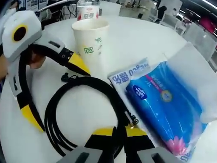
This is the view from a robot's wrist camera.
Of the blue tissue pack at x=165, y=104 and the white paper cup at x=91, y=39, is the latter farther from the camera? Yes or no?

yes

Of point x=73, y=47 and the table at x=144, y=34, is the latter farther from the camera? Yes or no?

yes

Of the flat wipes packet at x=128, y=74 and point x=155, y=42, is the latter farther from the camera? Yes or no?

yes

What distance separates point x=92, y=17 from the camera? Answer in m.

0.179 m

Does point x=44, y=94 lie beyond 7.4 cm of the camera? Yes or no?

yes

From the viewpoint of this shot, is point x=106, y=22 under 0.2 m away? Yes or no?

yes

